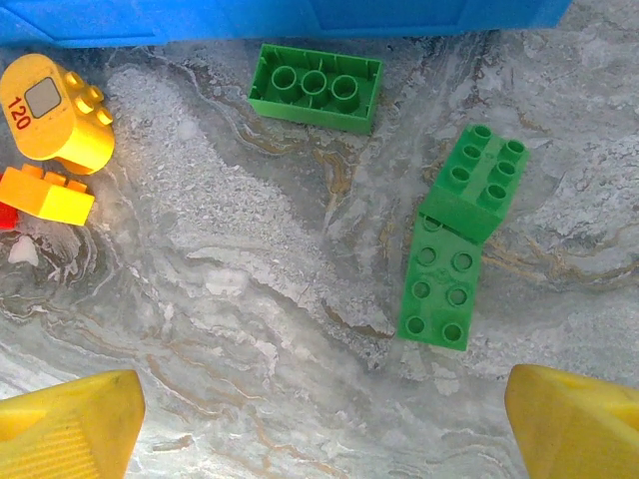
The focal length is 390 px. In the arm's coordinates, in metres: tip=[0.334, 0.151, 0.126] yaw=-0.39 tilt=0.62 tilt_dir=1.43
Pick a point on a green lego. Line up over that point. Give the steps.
Green lego: at (320, 89)
Where the gripper would land: (361, 341)
Offset right in the picture ~ -0.014 m
Offset up in the picture ~ 0.125 m
Picture right, in the arm's axes = (cos(yaw), sin(yaw)) = (cos(-0.39), sin(-0.39)) = (0.925, -0.380)
Picture up, in the arm's axes = (-sin(yaw), cos(yaw)) = (0.380, 0.925)
Move = offset right * picture right + offset up * picture up = -0.014 * (0.925, -0.380) + 0.125 * (0.380, 0.925) = (0.035, 0.121) m
Goal = tip + move = (0.334, 0.151) + (0.035, 0.121) = (0.369, 0.272) m
Length of the move = sqrt(0.035**2 + 0.121**2) = 0.126 m
Lined up to begin with (within 0.02 m)? 0.126 >= 0.02, so no
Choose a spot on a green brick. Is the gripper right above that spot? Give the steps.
Green brick: at (473, 190)
Where the gripper would land: (361, 341)
Offset right in the picture ~ 0.052 m
Offset up in the picture ~ 0.066 m
Picture right, in the arm's axes = (cos(yaw), sin(yaw)) = (cos(-0.39), sin(-0.39)) = (0.925, -0.380)
Picture up, in the arm's axes = (-sin(yaw), cos(yaw)) = (0.380, 0.925)
Move = offset right * picture right + offset up * picture up = 0.052 * (0.925, -0.380) + 0.066 * (0.380, 0.925) = (0.073, 0.041) m
Goal = tip + move = (0.334, 0.151) + (0.073, 0.041) = (0.407, 0.192) m
Length of the move = sqrt(0.073**2 + 0.041**2) = 0.084 m
Lined up (within 0.02 m)? 0.084 >= 0.02, so no
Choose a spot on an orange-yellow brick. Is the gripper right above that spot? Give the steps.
Orange-yellow brick: at (36, 194)
Where the gripper would land: (361, 341)
Offset right in the picture ~ -0.166 m
Offset up in the picture ~ 0.079 m
Picture right, in the arm's axes = (cos(yaw), sin(yaw)) = (cos(-0.39), sin(-0.39)) = (0.925, -0.380)
Picture up, in the arm's axes = (-sin(yaw), cos(yaw)) = (0.380, 0.925)
Move = offset right * picture right + offset up * picture up = -0.166 * (0.925, -0.380) + 0.079 * (0.380, 0.925) = (-0.124, 0.136) m
Goal = tip + move = (0.334, 0.151) + (-0.124, 0.136) = (0.210, 0.287) m
Length of the move = sqrt((-0.124)**2 + 0.136**2) = 0.184 m
Lined up (within 0.02 m)? 0.184 >= 0.02, so no
